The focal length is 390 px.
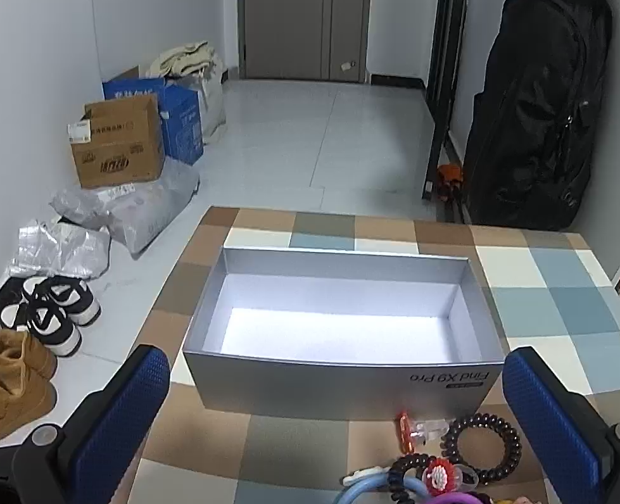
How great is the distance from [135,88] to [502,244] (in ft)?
4.040

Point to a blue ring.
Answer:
[358,497]

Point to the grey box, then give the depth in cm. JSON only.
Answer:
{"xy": [348, 317], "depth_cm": 30.3}

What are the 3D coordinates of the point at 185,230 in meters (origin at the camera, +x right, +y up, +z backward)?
(-0.369, 0.063, -1.113)

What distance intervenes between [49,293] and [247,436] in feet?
2.632

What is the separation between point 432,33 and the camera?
82.20 inches

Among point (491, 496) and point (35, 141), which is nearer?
point (491, 496)

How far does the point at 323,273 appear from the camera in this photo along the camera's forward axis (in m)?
0.286

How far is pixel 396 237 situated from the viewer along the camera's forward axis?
0.393 m

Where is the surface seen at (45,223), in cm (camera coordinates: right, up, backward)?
(-74.6, 7.5, -91.6)

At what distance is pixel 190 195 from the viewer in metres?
1.220

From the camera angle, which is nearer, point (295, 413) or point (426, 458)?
point (426, 458)

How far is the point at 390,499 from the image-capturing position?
7.47 inches

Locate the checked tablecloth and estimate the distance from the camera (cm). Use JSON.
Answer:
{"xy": [576, 292], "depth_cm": 31.8}

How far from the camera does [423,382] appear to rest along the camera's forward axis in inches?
8.02

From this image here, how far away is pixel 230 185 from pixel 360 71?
59.25 inches

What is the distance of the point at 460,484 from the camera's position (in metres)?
0.174

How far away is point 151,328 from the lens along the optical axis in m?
0.290

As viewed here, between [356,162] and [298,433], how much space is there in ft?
4.355

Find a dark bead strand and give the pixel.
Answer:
(408, 485)

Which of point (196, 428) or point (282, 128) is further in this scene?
point (282, 128)
